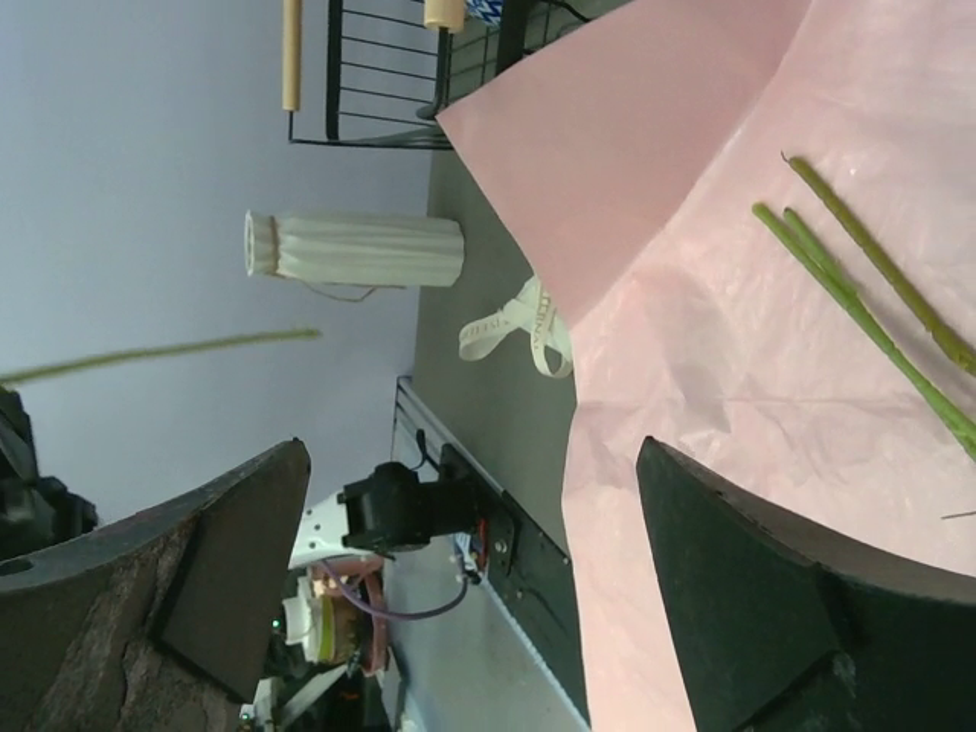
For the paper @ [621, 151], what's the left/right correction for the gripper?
83 mm to the right
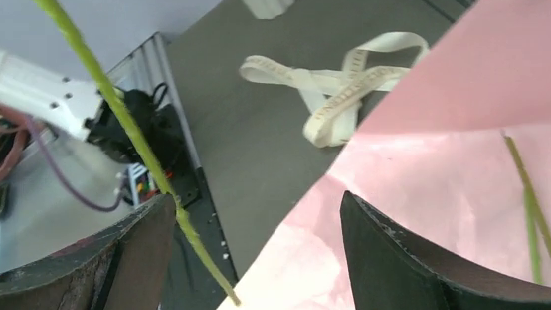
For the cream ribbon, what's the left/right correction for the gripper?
88 mm to the right
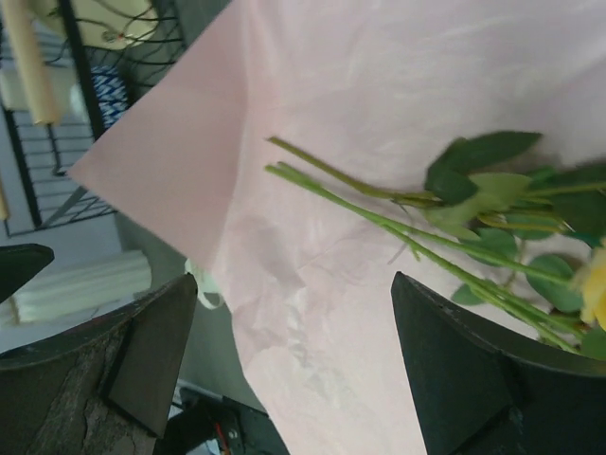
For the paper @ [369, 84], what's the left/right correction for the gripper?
59 mm to the right
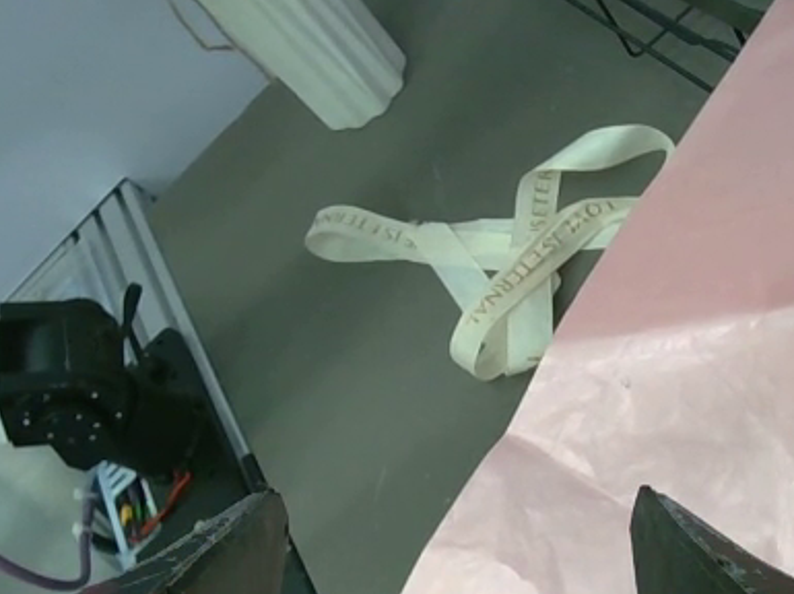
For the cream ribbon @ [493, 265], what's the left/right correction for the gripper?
15 mm to the right
